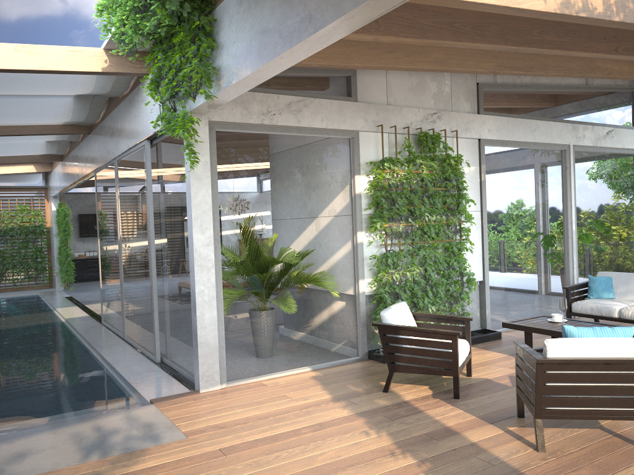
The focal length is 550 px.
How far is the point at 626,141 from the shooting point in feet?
30.0

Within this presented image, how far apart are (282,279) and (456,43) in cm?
294

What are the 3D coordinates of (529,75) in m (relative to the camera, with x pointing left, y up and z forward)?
(-2.80, 2.15, 7.25)

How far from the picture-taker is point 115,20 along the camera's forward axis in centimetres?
491

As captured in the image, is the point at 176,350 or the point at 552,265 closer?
the point at 176,350

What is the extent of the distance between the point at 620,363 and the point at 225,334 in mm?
3498

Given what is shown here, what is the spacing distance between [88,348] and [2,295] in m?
9.14

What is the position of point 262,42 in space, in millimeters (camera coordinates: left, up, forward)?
(375, 1350, 3805)

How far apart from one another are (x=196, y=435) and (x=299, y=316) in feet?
6.55

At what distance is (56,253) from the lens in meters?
16.1

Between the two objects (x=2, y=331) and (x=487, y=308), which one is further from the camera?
(x=2, y=331)

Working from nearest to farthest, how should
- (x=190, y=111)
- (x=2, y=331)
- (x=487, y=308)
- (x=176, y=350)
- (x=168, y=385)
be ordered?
(x=190, y=111) < (x=168, y=385) < (x=176, y=350) < (x=487, y=308) < (x=2, y=331)

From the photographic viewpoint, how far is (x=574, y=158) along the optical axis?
8.43 metres

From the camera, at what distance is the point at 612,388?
3.61 m

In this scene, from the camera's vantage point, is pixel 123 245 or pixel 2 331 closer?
pixel 123 245

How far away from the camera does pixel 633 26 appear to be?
5.35 meters

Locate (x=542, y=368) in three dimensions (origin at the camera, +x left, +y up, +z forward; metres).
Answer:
(-1.49, -0.87, 3.64)

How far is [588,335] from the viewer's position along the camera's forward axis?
12.4 feet

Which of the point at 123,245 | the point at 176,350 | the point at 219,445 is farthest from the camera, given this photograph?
the point at 123,245

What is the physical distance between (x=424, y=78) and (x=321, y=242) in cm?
253

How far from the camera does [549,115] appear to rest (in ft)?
26.8

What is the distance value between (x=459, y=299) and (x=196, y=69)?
4.25m

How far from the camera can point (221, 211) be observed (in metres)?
5.51
